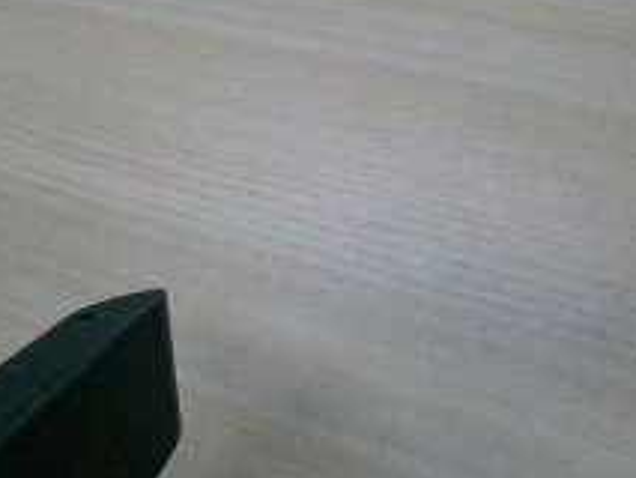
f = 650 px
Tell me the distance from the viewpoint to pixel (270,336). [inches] Somewhere near 4.7 in.
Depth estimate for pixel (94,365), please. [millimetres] I'd say 69 mm.
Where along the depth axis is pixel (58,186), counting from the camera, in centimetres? 15.3 cm.
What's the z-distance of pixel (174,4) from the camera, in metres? I'd say 0.180 m.
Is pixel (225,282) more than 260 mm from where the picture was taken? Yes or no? No.
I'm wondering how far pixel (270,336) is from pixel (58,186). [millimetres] That's roughly 65 mm.
